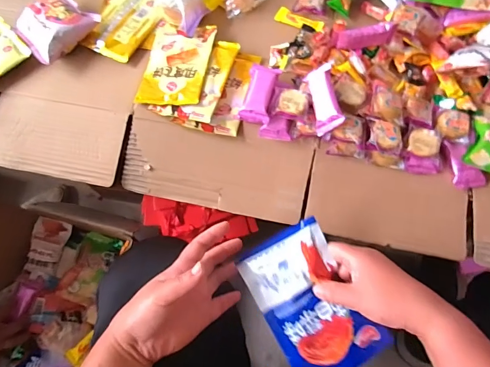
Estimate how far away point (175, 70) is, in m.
0.586
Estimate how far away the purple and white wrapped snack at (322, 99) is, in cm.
52.9
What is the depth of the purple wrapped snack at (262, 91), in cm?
55.1
